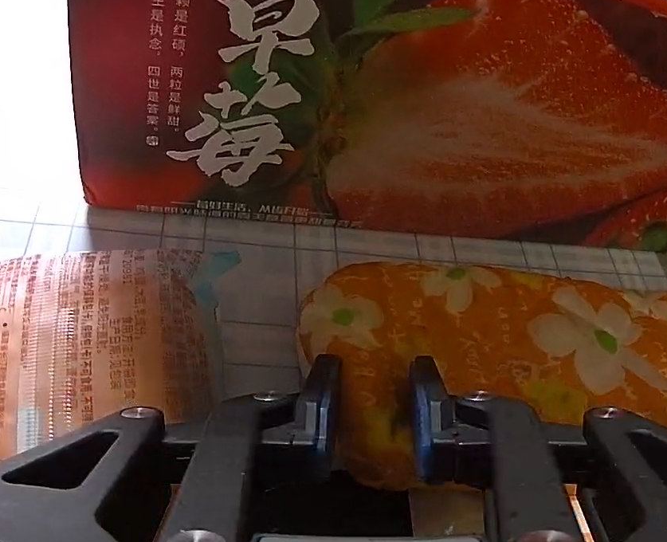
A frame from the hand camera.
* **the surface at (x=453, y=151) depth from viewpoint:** 20.5cm
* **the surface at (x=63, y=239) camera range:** 20.6cm
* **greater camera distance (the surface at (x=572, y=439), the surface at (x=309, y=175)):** The surface at (x=309, y=175)
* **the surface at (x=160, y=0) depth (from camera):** 14.7cm
